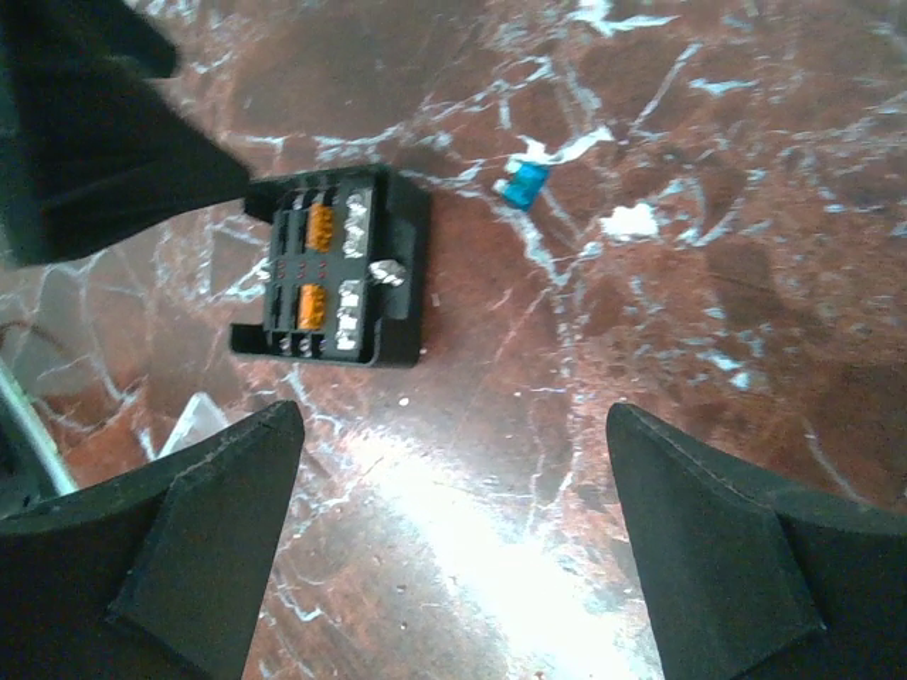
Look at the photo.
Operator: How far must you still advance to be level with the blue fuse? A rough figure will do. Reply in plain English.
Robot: 12 cm along the approach axis.
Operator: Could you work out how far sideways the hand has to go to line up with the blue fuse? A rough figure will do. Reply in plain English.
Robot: About 4 cm to the right.
